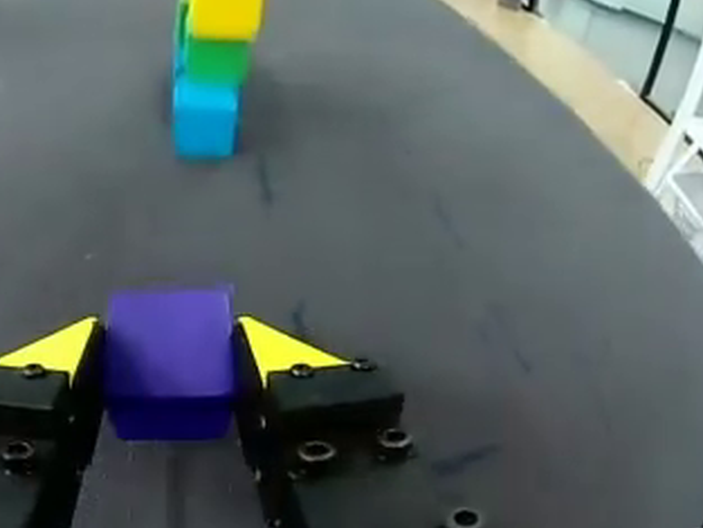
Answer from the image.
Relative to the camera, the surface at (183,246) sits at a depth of 18.5 cm.
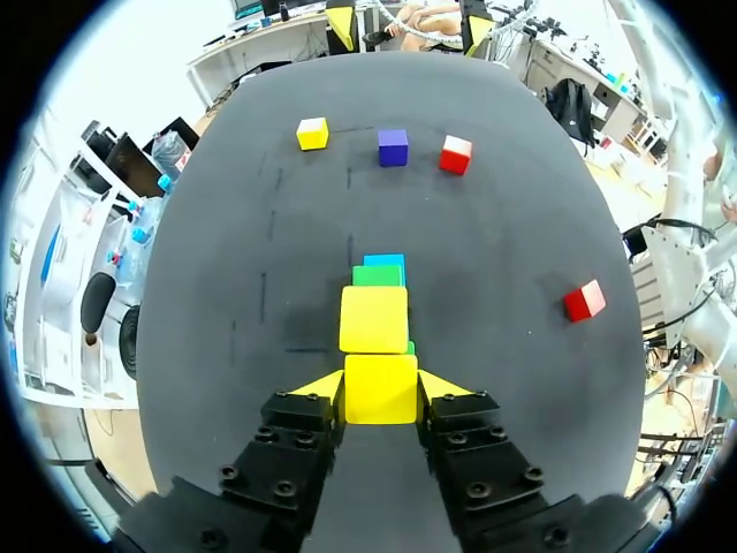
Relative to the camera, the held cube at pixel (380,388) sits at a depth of 9.8 cm.
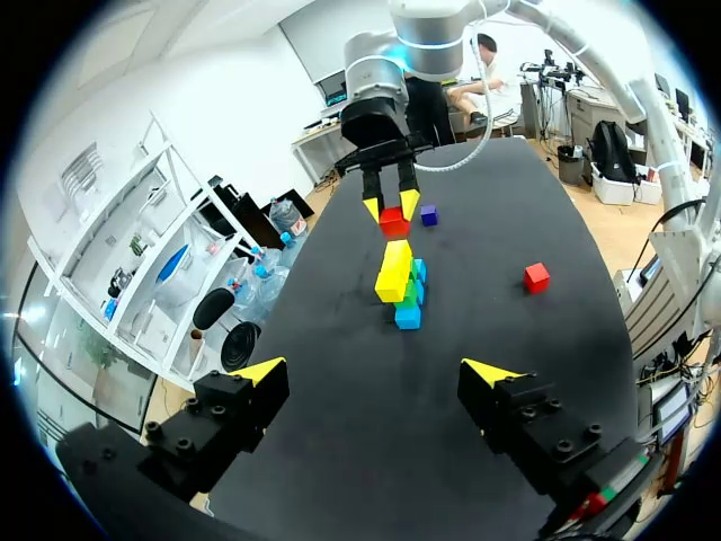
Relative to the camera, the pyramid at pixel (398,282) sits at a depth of 30.5 cm.
